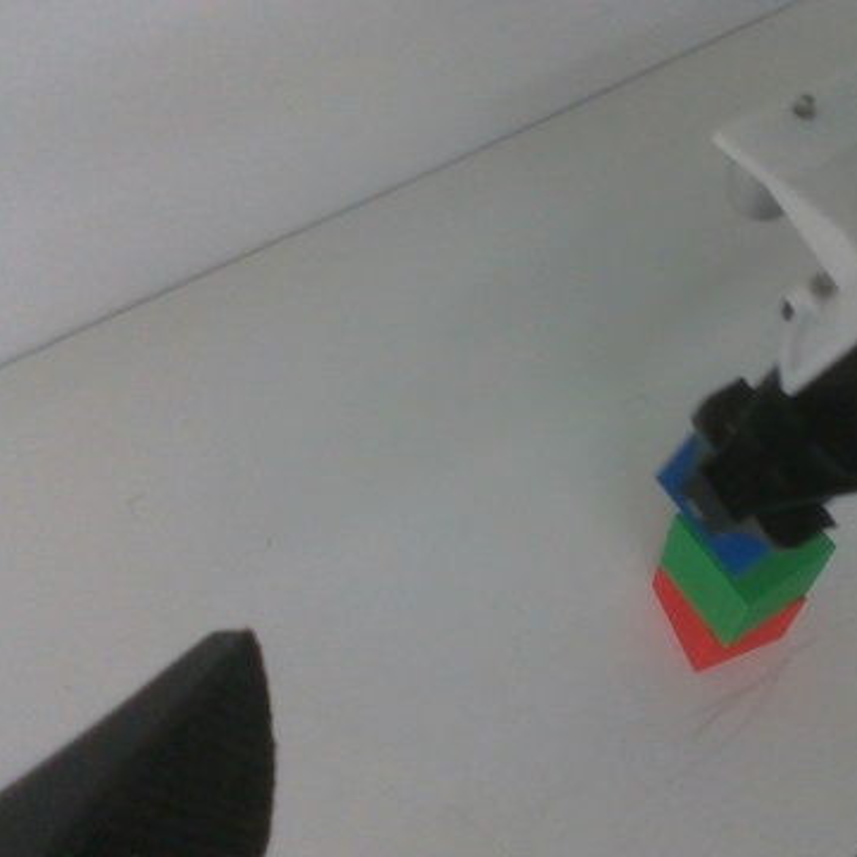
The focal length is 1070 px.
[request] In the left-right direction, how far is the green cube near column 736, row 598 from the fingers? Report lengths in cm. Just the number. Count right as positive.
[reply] 6.8
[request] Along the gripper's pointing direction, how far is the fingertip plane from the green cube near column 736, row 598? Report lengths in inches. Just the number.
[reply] 11.8
